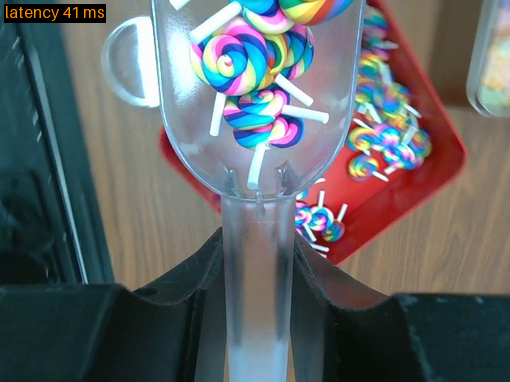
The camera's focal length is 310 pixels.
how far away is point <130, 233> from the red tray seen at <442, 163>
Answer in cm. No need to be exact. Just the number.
30
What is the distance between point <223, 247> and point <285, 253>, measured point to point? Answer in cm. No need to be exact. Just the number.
2
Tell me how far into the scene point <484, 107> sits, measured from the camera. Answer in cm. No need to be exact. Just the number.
23
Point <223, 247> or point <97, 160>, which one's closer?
point <223, 247>
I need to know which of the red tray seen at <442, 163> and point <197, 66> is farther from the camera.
red tray seen at <442, 163>
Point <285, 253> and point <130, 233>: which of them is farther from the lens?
point <130, 233>
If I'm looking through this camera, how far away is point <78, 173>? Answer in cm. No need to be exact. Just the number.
29
